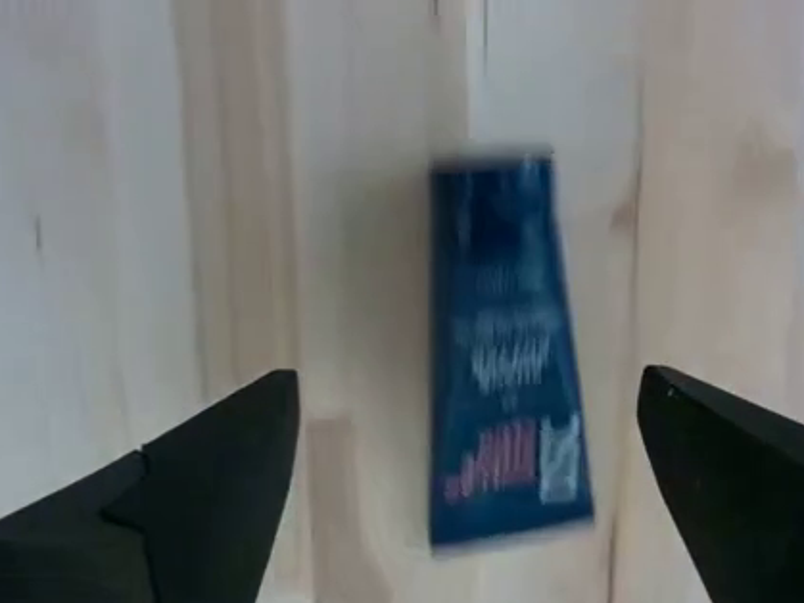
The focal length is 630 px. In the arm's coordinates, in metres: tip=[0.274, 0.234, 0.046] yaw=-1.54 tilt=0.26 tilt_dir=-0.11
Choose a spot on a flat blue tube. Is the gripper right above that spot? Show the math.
Flat blue tube: at (507, 346)
Going straight down, the gripper lands at: (465, 365)
Gap right in the image ≈ 0.009 m
Gap up in the image ≈ 0.004 m
Image right, in the arm's axes = (cos(yaw), sin(yaw)) = (cos(-1.54), sin(-1.54)) = (0.031, -1.000)
Image up, in the arm's axes = (-sin(yaw), cos(yaw)) = (1.000, 0.031)
Move = gap right × image right + gap up × image up = 0.009 × (0.031, -1.000) + 0.004 × (1.000, 0.031) = (0.004, -0.009) m
Goal = tip + move = (0.274, 0.234) + (0.004, -0.009) = (0.278, 0.225) m
Distance to move = √(0.004² + (-0.009)²) = 0.010 m
Lined up (within 0.02 m)? 0.010 < 0.02, so yes
